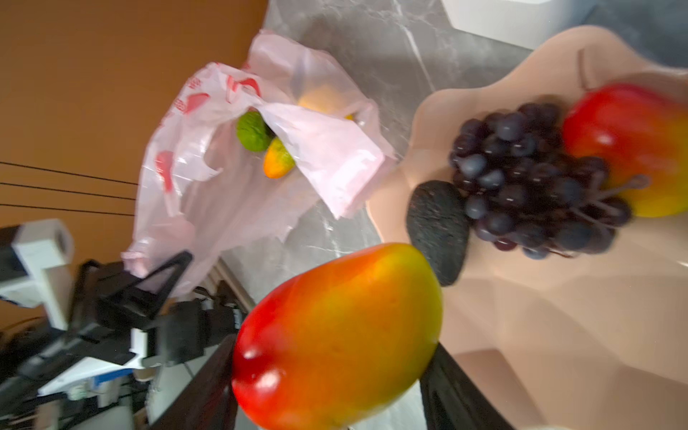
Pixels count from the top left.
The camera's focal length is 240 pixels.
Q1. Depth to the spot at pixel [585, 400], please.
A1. roughly 6.0 inches

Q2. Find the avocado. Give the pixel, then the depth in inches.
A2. [440, 228], 7.9 inches

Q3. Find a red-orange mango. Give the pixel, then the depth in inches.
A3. [334, 326], 2.7 inches

